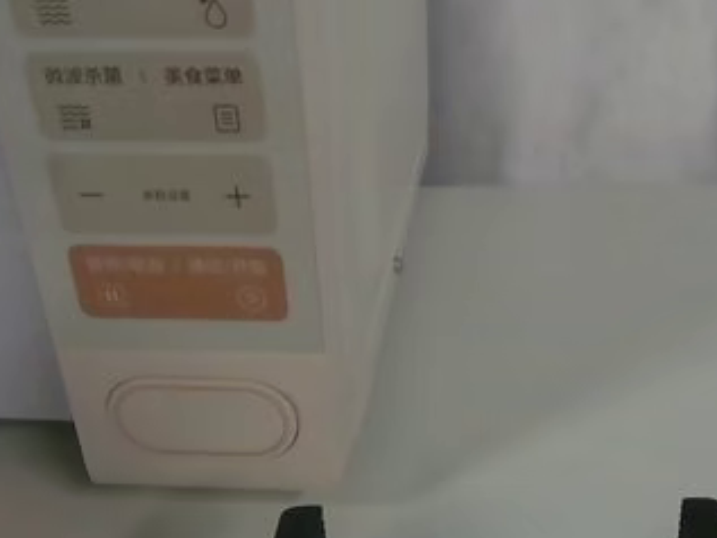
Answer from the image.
From the look of it, the oval button is 26.5 cm from the camera.
The estimate for the length of the oval button is 5.6 cm.
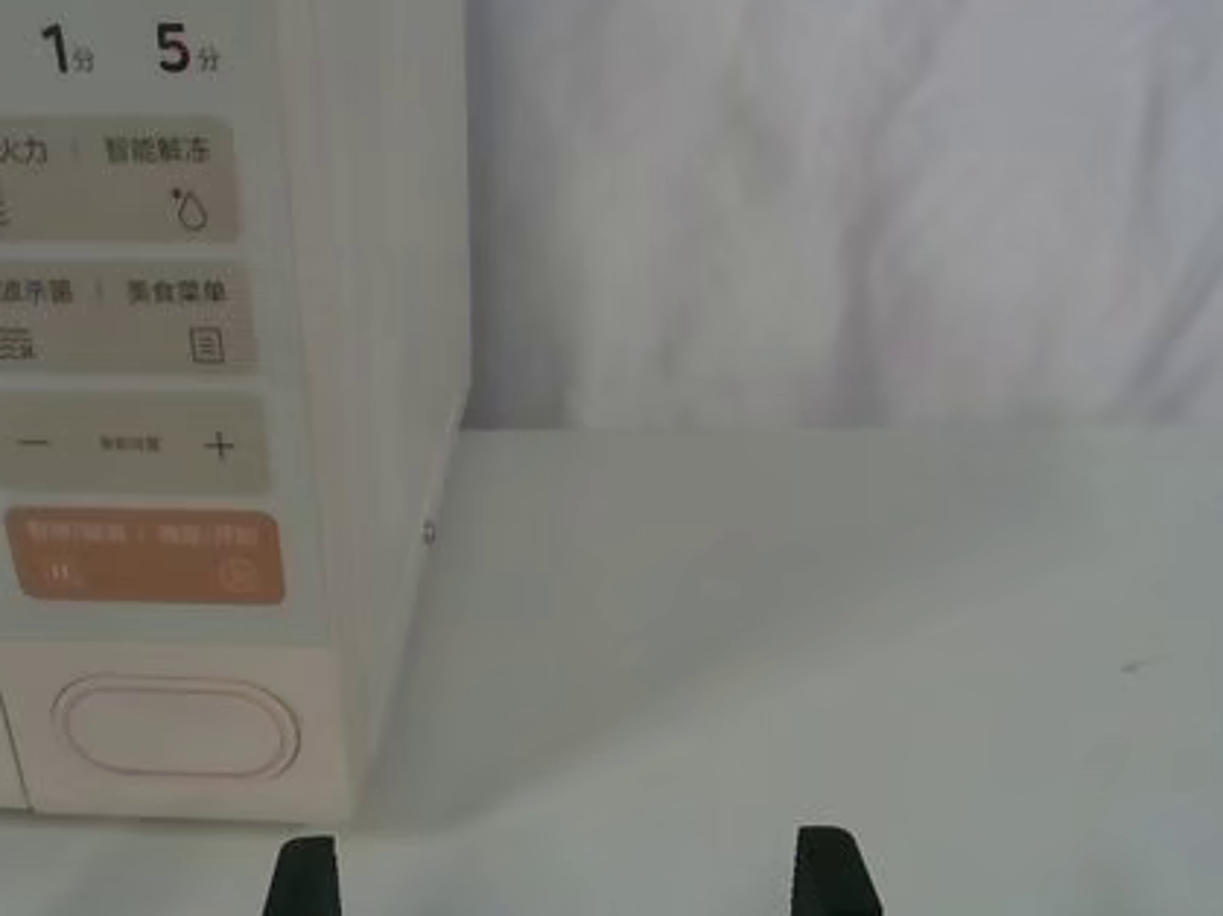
From the look of it, the oval open button is 26.5 cm from the camera.
The estimate for the length of the oval open button is 5.6 cm.
